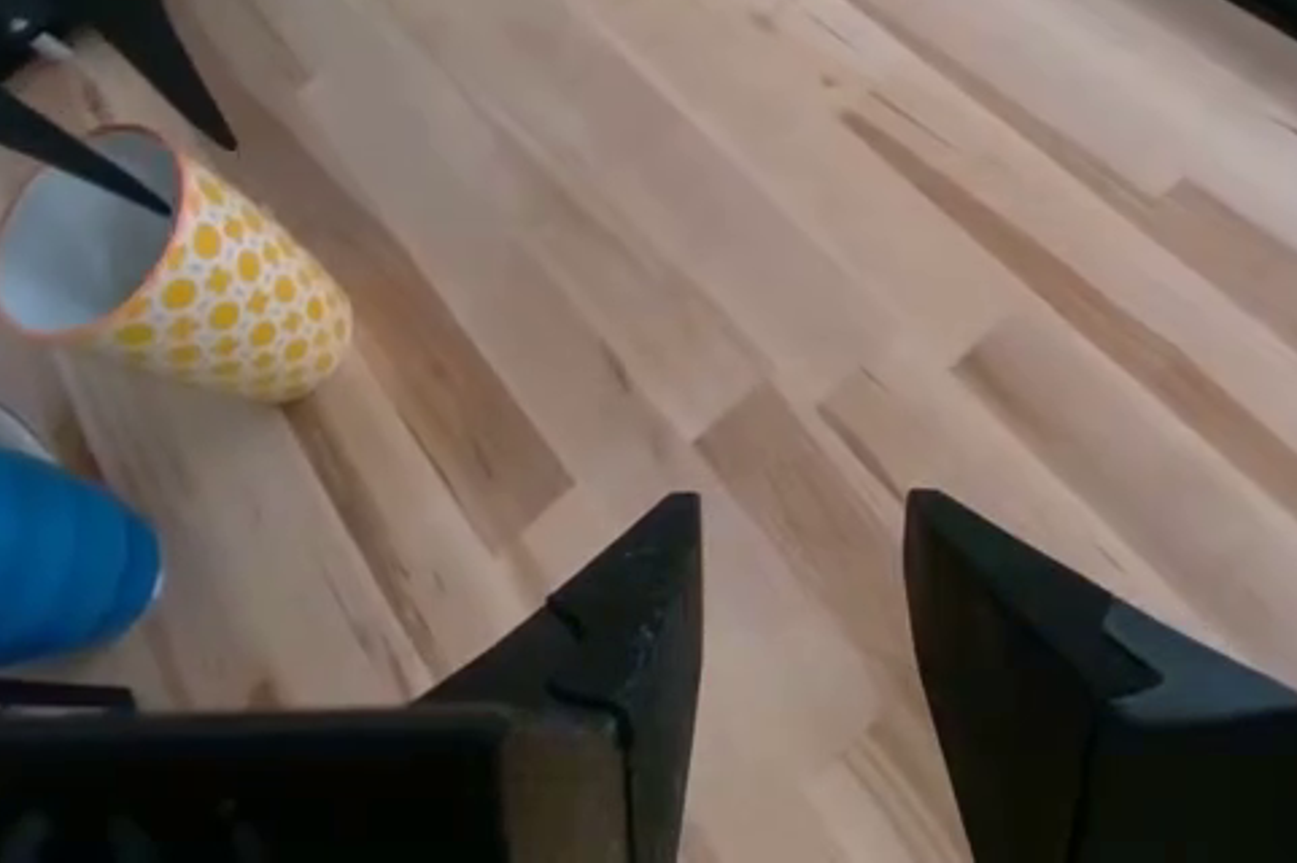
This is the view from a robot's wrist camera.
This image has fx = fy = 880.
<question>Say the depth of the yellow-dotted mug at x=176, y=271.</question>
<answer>29.7 cm</answer>
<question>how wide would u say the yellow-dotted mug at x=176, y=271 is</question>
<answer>7.6 cm</answer>
